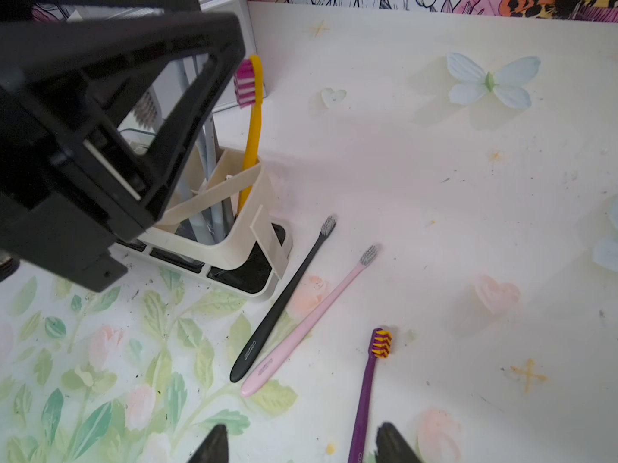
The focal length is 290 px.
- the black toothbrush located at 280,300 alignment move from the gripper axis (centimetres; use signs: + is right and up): [-2, -7]
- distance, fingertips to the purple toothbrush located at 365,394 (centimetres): 18
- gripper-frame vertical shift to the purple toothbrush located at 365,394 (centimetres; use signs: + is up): -12
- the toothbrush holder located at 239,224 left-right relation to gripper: left
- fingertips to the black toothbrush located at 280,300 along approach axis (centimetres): 19
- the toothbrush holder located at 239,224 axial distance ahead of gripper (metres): 0.13
